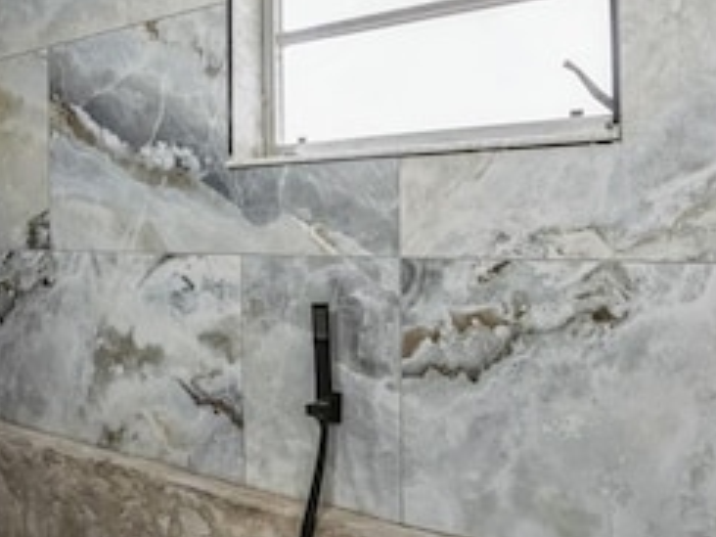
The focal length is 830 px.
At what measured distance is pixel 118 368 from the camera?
2.40 m

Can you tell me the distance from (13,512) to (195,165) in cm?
131

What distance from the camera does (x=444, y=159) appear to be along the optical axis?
1784 mm

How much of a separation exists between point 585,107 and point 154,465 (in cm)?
147

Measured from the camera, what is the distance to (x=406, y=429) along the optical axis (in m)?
1.87

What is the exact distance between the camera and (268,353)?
208 centimetres

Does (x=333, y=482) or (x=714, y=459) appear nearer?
(x=714, y=459)

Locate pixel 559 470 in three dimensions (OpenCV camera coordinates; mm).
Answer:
(378, 388, 1691)

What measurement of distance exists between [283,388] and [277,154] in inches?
24.4

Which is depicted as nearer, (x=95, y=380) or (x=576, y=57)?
(x=576, y=57)

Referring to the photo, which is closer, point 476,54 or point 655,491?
point 655,491

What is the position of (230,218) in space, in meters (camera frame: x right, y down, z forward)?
(-0.34, -0.13, 2.15)

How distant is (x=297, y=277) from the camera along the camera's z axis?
202 cm

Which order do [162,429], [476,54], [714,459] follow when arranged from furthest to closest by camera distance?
[162,429]
[476,54]
[714,459]

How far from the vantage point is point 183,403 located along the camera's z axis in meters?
2.26

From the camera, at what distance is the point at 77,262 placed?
2.50 m

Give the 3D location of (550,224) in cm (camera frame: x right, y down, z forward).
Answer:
(37, -9, 168)

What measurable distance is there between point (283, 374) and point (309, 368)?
0.28 feet

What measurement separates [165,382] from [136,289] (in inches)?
11.2

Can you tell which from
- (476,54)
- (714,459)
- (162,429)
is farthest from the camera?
(162,429)

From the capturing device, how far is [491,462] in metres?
1.77

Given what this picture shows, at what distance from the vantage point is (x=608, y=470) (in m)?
1.64

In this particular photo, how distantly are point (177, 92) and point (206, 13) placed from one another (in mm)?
230
